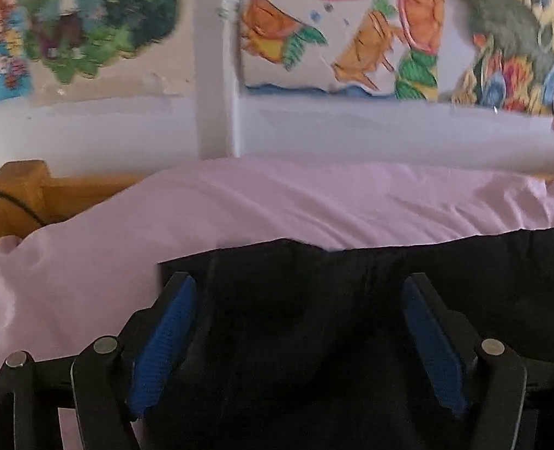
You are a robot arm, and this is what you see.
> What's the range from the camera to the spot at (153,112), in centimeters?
40.2 cm
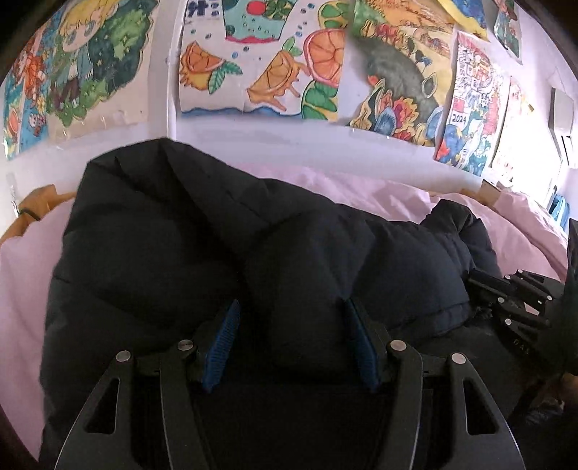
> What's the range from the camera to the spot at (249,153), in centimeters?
35.1 cm
